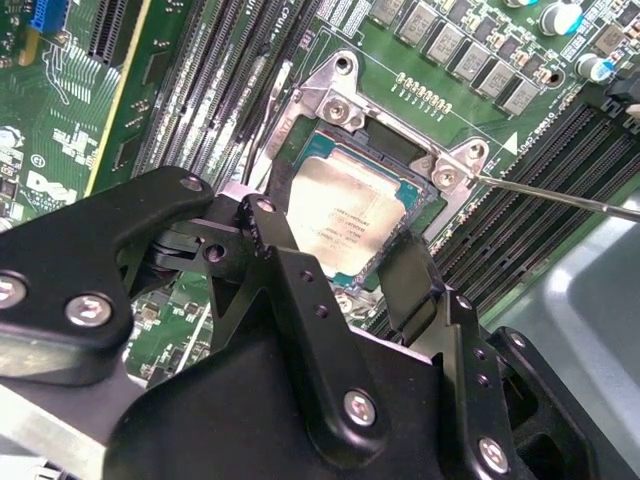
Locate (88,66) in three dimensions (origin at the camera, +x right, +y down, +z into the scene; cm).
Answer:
(-7.8, -5.8, 13.2)

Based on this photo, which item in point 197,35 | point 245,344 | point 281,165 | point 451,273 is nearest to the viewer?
point 245,344

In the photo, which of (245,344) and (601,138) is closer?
(245,344)

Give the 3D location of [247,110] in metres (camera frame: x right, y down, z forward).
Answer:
(-0.025, -0.044, 0.137)

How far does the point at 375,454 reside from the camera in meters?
0.06

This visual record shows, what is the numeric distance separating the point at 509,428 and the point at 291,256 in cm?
5.6

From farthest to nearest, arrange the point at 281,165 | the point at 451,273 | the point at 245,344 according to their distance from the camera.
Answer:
the point at 451,273 > the point at 281,165 > the point at 245,344

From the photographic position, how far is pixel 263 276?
0.09m

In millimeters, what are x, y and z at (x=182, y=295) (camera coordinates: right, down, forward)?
(-63, 27, 184)

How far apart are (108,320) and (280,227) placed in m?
0.05

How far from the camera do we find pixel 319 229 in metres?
0.15

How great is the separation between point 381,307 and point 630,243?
0.329 feet

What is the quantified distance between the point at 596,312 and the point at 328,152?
11.6cm

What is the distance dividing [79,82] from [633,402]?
0.686ft

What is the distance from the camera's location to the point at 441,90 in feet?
0.44

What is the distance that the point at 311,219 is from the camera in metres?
0.15

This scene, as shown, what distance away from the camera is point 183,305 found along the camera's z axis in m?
0.19

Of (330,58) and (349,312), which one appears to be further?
(349,312)

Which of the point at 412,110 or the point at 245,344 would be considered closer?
the point at 245,344

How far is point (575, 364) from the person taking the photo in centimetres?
14.3

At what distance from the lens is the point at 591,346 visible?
0.465 ft

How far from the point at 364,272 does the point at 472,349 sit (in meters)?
0.07

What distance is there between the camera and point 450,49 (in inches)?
4.77
